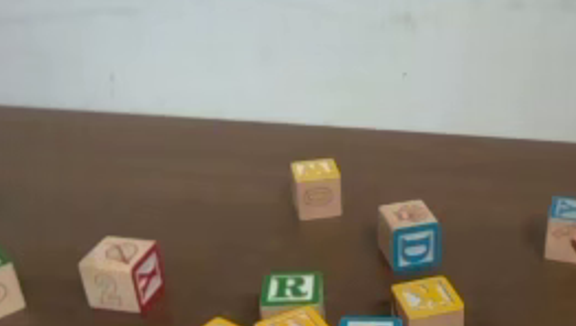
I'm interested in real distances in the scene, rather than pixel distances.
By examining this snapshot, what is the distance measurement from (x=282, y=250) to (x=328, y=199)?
0.181 feet

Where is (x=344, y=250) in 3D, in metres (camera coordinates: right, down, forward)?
(0.038, 0.057, 0.466)

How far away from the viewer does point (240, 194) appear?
1.802ft

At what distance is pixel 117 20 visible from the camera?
0.67m

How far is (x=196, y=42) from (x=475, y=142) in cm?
25.9

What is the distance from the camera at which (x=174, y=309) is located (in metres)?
0.42

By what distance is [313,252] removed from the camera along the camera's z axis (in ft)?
1.54

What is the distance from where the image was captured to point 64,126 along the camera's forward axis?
69.3 cm

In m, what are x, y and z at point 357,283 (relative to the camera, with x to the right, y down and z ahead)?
(0.043, 0.073, 0.433)

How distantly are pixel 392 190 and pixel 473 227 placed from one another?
0.08 m

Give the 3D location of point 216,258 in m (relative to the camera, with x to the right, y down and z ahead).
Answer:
(-0.043, 0.062, 0.471)

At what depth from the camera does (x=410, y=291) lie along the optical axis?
14.31 inches

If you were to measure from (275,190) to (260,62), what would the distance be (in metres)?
0.15

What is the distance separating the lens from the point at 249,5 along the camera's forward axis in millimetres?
633

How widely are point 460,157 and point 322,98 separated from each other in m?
0.14

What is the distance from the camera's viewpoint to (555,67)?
57.7cm

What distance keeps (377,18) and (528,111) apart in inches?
5.99

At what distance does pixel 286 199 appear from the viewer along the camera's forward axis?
0.54 meters
